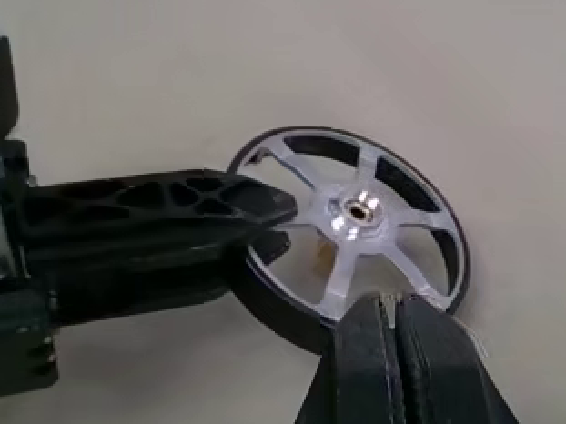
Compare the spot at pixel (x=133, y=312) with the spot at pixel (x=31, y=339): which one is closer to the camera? spot at pixel (x=31, y=339)
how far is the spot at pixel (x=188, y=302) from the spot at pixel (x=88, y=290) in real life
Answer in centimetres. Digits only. 3
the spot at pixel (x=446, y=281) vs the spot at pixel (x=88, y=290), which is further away spot at pixel (x=446, y=281)
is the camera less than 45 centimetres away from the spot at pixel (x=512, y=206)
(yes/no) yes
